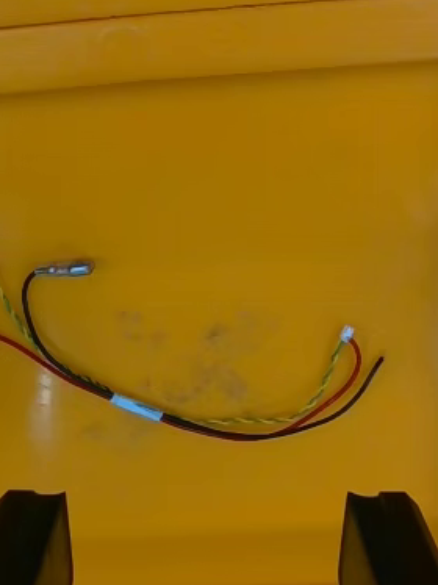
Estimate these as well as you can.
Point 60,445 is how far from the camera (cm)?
approximately 28.3 centimeters
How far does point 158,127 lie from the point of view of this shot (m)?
approximately 0.210 meters
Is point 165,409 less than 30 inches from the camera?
yes
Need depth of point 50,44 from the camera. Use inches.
approximately 5.3 inches
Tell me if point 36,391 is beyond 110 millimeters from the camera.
yes
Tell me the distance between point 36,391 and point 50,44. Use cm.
approximately 17.0 centimeters
